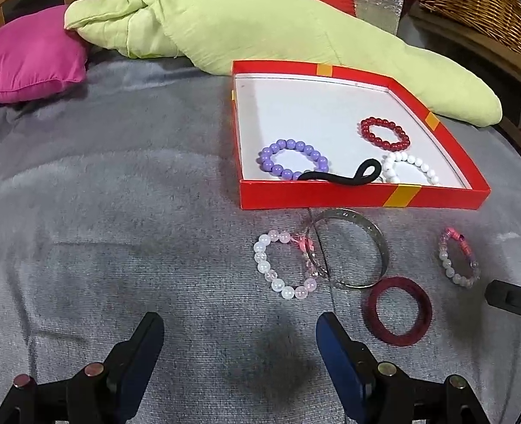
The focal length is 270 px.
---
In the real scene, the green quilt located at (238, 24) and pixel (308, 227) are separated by 32.6 cm, point to point.
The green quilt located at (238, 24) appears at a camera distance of 32.2 cm.
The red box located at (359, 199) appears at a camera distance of 20.0 cm.
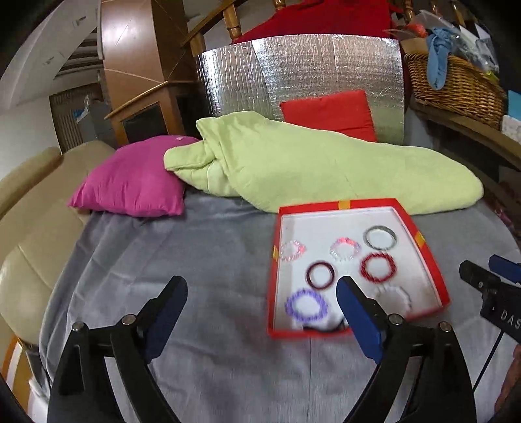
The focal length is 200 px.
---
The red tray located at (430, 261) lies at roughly 23.0 cm from the camera.
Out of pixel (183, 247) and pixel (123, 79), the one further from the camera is pixel (123, 79).
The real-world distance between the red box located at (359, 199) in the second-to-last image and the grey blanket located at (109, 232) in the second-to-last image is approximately 19.2 cm.
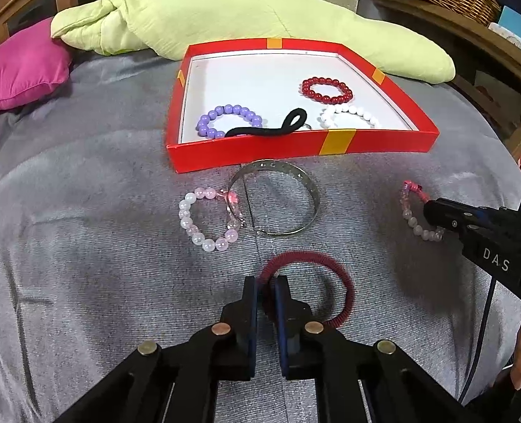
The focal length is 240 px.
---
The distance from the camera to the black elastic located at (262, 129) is 16.0 cm.
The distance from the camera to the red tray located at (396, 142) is 19.0 cm.
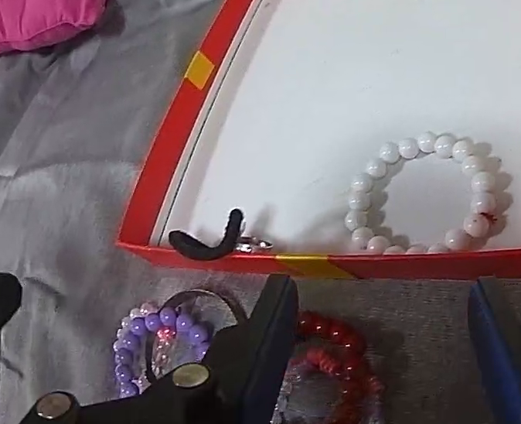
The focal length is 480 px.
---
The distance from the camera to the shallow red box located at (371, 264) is 17.5 cm.
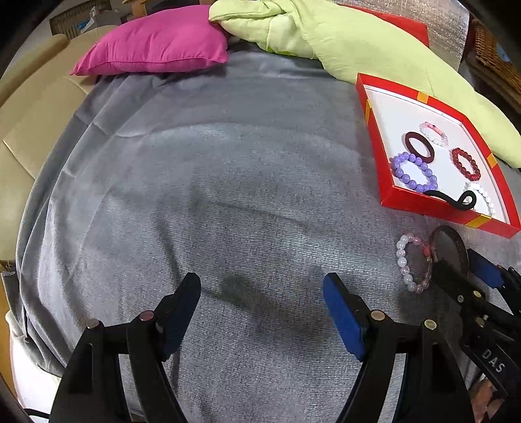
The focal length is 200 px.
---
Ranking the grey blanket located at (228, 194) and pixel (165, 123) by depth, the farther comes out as pixel (165, 123).
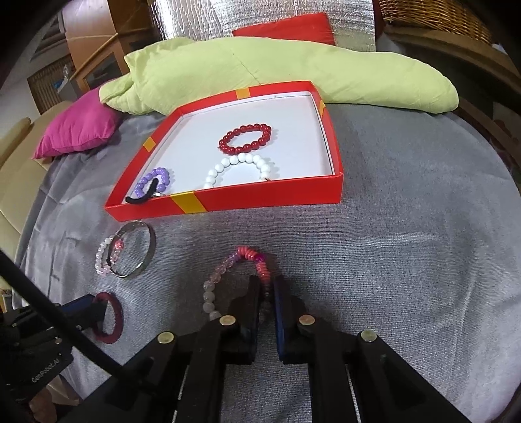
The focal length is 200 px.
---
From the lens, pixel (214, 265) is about 14.2 cm away.
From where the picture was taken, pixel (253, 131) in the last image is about 23.2 cm away.
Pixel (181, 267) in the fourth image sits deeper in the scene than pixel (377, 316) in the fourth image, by 8.2 cm.
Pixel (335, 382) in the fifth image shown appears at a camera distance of 9.5 cm.
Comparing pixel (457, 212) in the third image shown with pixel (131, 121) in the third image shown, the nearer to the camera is pixel (457, 212) in the third image shown.
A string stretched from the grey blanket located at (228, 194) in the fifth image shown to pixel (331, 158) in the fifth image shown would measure 10.7 cm.
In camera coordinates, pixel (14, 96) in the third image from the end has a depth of 62.5 cm.
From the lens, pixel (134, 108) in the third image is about 23.7 cm away.
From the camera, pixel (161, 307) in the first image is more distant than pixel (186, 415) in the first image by 3.7 cm.
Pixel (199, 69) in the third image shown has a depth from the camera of 29.0 cm.
